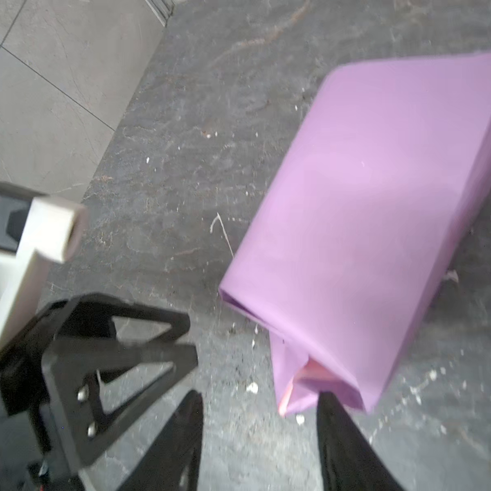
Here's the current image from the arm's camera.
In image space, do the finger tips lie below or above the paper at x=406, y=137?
below
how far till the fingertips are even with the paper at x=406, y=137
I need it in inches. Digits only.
5.1
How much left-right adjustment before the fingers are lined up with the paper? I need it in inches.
right by 3.9
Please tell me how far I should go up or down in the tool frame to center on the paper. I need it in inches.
up by 2.6
